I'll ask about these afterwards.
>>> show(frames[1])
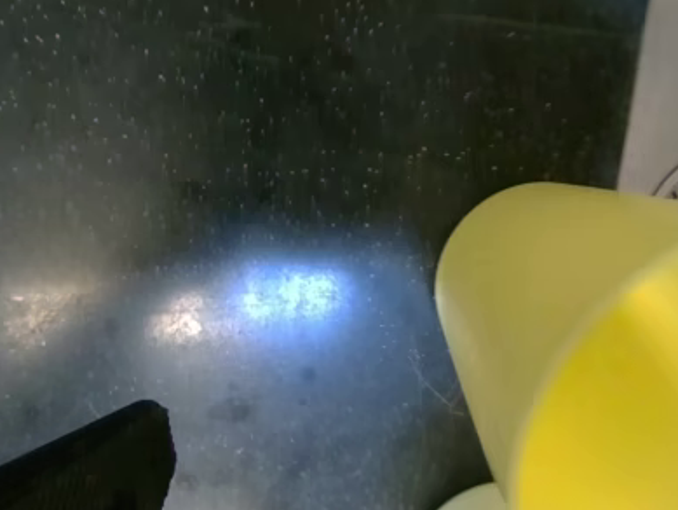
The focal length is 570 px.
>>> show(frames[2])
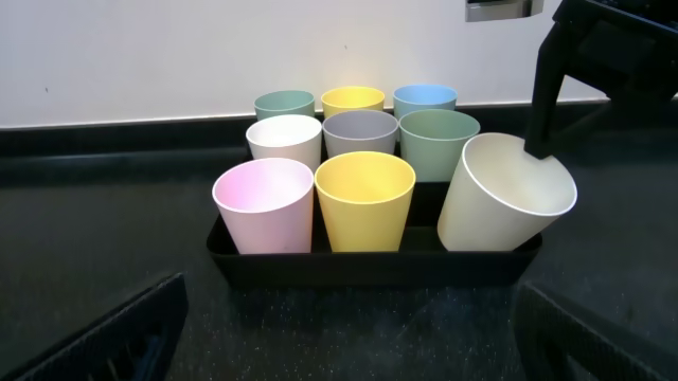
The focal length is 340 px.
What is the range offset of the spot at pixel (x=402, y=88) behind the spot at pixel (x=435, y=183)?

0.113 m

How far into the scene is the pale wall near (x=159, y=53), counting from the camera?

0.451 m

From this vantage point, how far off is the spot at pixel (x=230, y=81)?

0.468 m

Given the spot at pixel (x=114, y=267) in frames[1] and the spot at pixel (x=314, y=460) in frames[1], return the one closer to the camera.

The spot at pixel (x=114, y=267) in frames[1]

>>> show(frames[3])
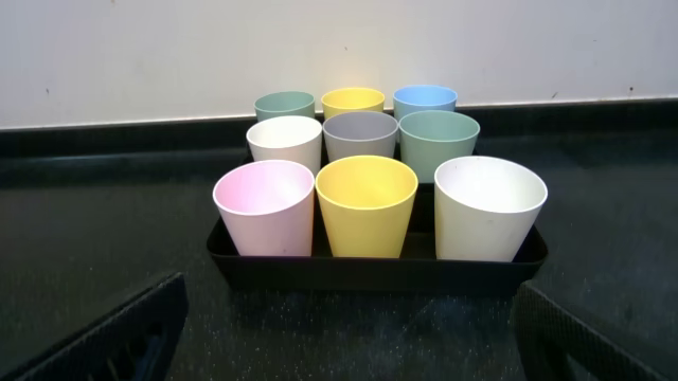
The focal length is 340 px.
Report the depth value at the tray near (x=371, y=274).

0.271 m

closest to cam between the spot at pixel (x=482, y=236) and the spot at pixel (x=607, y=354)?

The spot at pixel (x=607, y=354)

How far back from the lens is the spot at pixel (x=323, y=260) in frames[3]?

0.260 m

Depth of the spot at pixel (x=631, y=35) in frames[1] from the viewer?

0.151 m

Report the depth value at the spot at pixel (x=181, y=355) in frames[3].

0.243 m

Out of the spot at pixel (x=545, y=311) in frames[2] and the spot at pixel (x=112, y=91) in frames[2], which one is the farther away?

The spot at pixel (x=112, y=91) in frames[2]

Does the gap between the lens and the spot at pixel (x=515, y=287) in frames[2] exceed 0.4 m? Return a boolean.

False

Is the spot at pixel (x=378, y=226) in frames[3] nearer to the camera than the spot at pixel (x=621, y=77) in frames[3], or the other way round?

The spot at pixel (x=378, y=226) in frames[3]

